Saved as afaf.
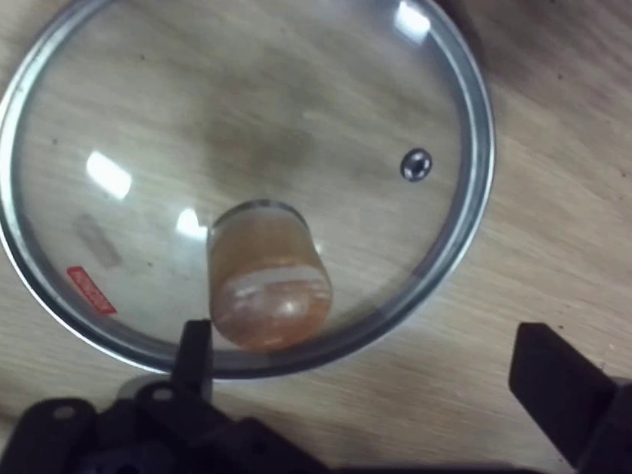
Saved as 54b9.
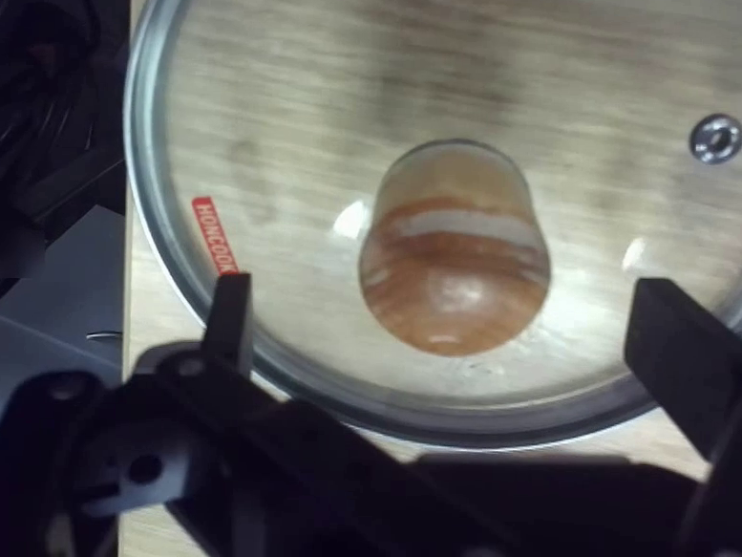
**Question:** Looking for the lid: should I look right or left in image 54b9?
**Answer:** Right.

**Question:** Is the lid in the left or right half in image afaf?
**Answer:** Left.

